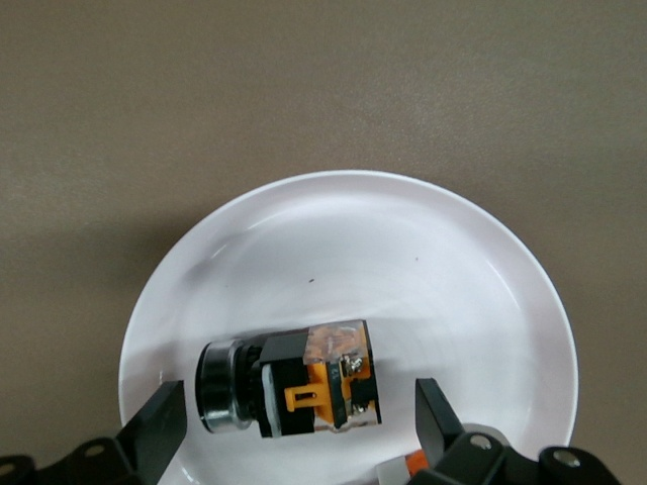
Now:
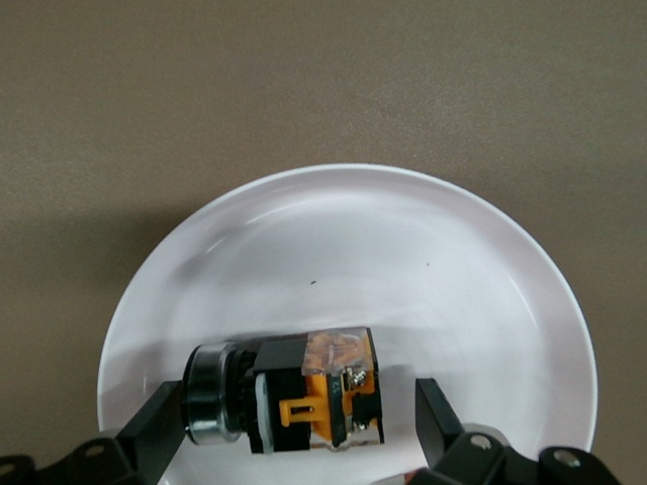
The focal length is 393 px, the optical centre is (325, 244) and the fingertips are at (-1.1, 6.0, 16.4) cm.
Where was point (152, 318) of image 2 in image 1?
[165, 320]
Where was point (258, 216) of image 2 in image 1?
[258, 222]
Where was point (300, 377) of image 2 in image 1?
[302, 366]
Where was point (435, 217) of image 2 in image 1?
[421, 216]
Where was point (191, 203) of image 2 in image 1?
[196, 213]
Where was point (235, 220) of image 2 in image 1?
[237, 227]
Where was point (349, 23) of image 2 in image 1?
[333, 41]
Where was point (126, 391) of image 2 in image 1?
[145, 388]
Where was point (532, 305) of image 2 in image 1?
[515, 292]
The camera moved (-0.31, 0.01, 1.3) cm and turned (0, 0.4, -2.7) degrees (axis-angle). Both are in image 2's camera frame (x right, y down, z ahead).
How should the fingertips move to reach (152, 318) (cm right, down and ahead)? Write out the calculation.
In image 1: (165, 320)
Lens distortion: small
With the camera's turn undone = (165, 320) rotated by (0, -0.4, 2.7) degrees = (158, 313)
Parallax in x = 158 - 152 = 6 px, too small to triangulate
Depth ≈ 14.9 cm
Right of the camera = (x - centre x) * depth / focal length = (152 - 325) * 14.9 / 393 = -6.6 cm
Down from the camera = (y - centre y) * depth / focal length = (318 - 244) * 14.9 / 393 = 2.8 cm
Offset = (right, down, depth) - fingertips = (-6.6, 2.8, 14.9) - (-1.1, 6.0, 16.4) = (-5.5, -3.2, -1.5) cm
Is that point where the fingertips would close? no
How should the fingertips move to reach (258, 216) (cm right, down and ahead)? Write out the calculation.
In image 1: (258, 222)
Lens distortion: small
With the camera's turn undone = (258, 222) rotated by (0, -0.4, 2.7) degrees = (256, 219)
Parallax in y = 219 - 216 = 3 px, too small to triangulate
Depth ≈ 14.7 cm
Right of the camera = (x - centre x) * depth / focal length = (258 - 325) * 14.7 / 393 = -2.5 cm
Down from the camera = (y - centre y) * depth / focal length = (216 - 244) * 14.7 / 393 = -1.0 cm
Offset = (right, down, depth) - fingertips = (-2.5, -1.0, 14.7) - (-1.1, 6.0, 16.4) = (-1.4, -7.0, -1.7) cm
Is that point where the fingertips would close? no
